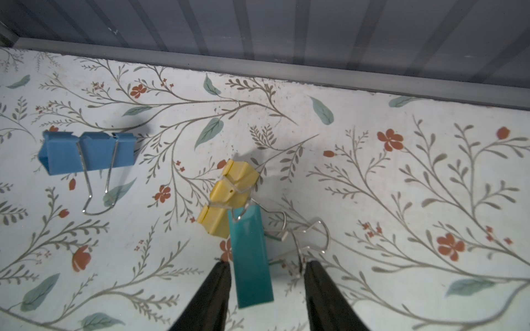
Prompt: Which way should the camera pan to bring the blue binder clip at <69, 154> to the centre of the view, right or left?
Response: left

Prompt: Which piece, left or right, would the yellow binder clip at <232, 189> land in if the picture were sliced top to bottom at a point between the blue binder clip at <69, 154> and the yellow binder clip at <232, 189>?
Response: right

